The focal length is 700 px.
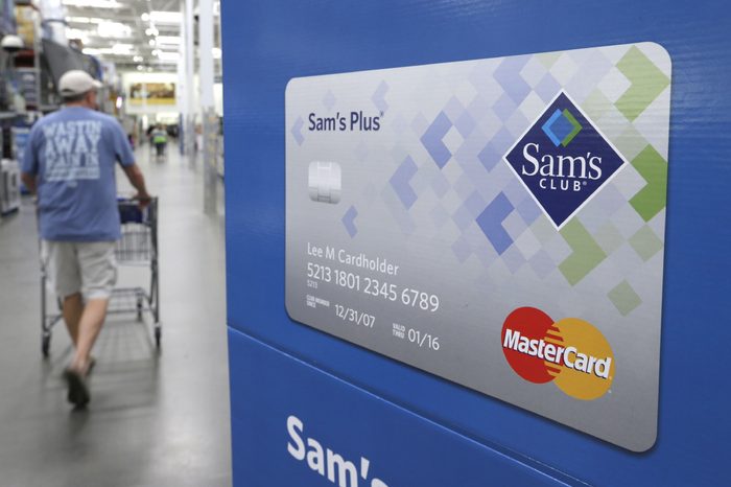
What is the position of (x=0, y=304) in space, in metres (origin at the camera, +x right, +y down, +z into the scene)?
(-3.25, 0.54, 6.21)

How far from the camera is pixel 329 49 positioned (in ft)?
4.22

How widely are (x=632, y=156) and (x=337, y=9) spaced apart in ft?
2.10

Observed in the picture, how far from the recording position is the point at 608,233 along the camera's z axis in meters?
0.90

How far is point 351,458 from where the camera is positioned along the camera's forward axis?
4.55ft

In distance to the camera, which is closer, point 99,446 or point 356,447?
point 356,447

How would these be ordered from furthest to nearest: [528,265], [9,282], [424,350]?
1. [9,282]
2. [424,350]
3. [528,265]

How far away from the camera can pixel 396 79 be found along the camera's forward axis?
3.81ft

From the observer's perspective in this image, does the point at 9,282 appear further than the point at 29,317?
Yes

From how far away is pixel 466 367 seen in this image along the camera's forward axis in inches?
43.9

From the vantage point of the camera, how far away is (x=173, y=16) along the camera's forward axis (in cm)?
3153

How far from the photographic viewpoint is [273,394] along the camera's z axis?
1578 mm

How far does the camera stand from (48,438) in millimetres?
3623

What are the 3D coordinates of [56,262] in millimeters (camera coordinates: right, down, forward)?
(-1819, 114, 4121)

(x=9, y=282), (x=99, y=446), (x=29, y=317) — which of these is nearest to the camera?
(x=99, y=446)

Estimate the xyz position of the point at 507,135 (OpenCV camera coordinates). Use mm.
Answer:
(203, -155, 1005)

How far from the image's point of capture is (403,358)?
123 centimetres

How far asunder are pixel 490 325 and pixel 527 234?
161 millimetres

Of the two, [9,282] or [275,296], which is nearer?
[275,296]

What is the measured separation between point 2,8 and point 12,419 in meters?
9.94

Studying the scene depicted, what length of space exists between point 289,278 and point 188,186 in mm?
16875

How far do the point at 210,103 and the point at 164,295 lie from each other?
7.39 meters

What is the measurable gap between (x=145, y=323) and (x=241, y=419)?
173 inches
